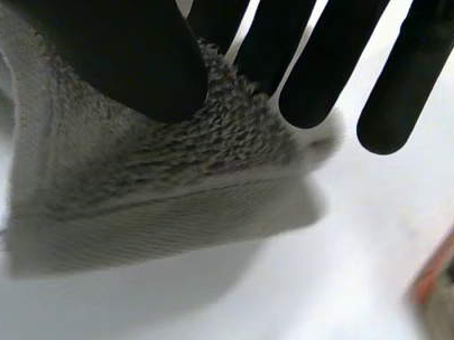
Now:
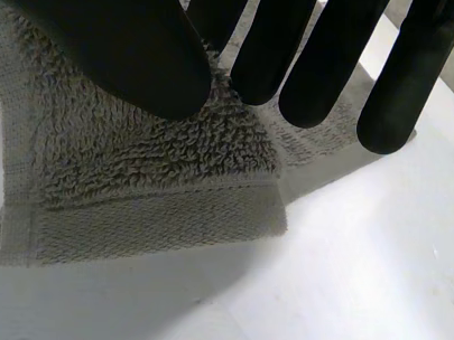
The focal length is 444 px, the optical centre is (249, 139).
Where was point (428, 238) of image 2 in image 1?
[391, 168]
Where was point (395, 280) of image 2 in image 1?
[347, 198]
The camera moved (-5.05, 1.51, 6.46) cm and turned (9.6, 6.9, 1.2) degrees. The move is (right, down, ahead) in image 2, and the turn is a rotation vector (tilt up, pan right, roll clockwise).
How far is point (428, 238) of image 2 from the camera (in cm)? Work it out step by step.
In image 1: (391, 168)
Lens distortion: small
With the camera's turn undone = (391, 168) rotated by (-9.6, -6.9, -1.2) degrees = (338, 240)
Disparity in x = 338 - 428 = -90 px
Pixels from centre = 338 - 249 = 89 px
Depth = (focal length * move right - pixels from centre * move ahead) / disparity = (444 * (-5.05) - 89 * 6.46) / (-90) = (-2242.2 - 574.94) / (-90) = -2817.14 / (-90) = 31.3 cm
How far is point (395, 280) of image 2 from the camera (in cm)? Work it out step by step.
In image 1: (347, 198)
Lens distortion: small
With the camera's turn undone = (347, 198) rotated by (-9.6, -6.9, -1.2) degrees = (297, 273)
Disparity in x = 297 - 395 = -98 px
Pixels from centre = 297 - 249 = 48 px
Depth = (focal length * move right - pixels from centre * move ahead) / disparity = (444 * (-5.05) - 48 * 6.46) / (-98) = (-2242.2 - 310.08) / (-98) = -2552.28 / (-98) = 26.0 cm
